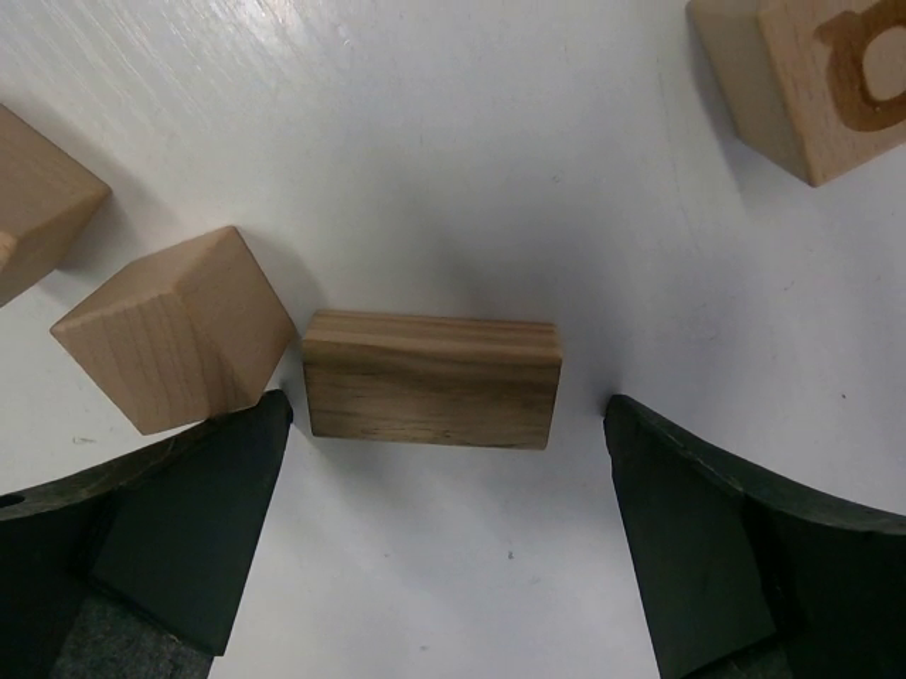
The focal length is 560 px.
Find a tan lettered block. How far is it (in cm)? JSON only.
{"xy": [814, 78], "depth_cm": 7.8}
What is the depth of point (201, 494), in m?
0.104
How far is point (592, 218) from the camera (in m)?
0.121
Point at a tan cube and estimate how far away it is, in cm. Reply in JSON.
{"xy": [177, 330], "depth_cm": 10.6}
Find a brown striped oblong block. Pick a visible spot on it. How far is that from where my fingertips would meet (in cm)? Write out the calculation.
Where the fingertips would meet: pixel (444, 405), depth ≈ 14.9 cm
Brown striped oblong block: pixel (432, 376), depth ≈ 12.9 cm
Forward = object depth - fingertip depth = 12.9 - 14.9 = -2.0 cm
Right of the fingertips ≈ -0.2 cm
Down from the fingertips ≈ -0.9 cm
Distance = √(forward² + right² + down²) = √((-2.0)² + (-0.2)² + (-0.9)²) = 2.2 cm
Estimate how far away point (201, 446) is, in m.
0.106
